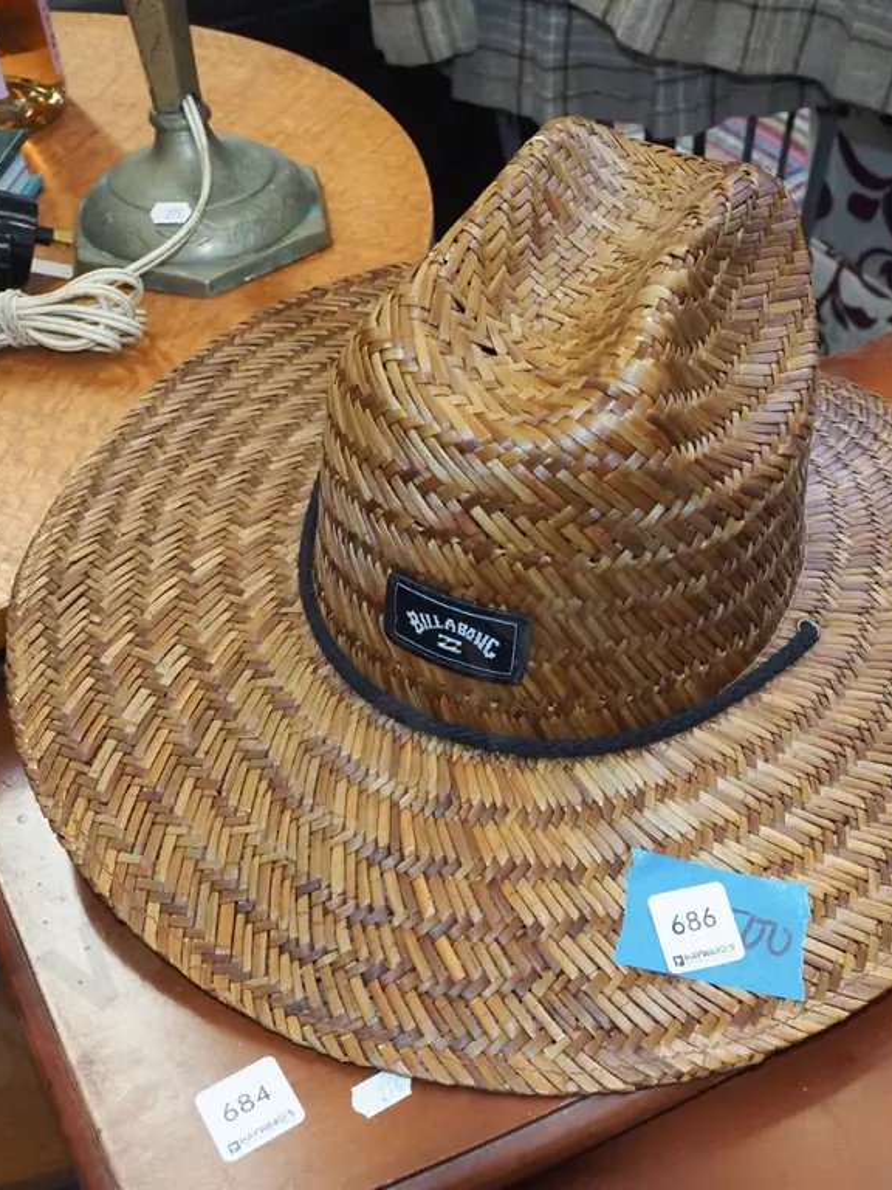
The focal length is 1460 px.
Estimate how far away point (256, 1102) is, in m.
0.488
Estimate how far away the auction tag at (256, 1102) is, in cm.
48.9
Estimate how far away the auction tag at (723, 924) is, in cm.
51.8
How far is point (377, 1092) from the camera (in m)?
0.492
